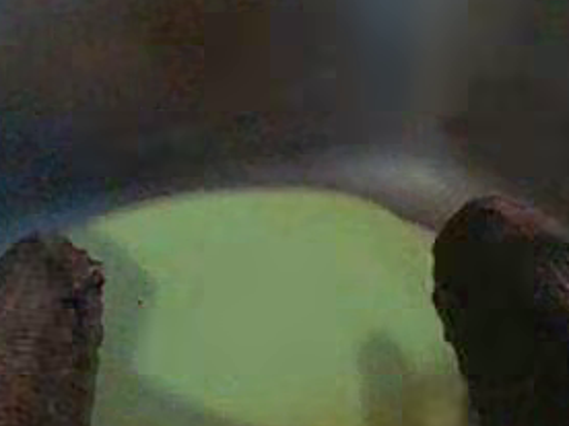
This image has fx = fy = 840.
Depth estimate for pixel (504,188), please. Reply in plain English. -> I'd say 556 millimetres.
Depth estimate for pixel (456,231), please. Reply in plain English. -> About 107 millimetres.
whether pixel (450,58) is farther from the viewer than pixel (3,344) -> Yes
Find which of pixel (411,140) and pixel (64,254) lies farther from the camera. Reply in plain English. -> It's pixel (411,140).
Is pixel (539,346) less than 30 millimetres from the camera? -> No
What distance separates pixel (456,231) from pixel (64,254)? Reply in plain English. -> That's roughly 48 millimetres.
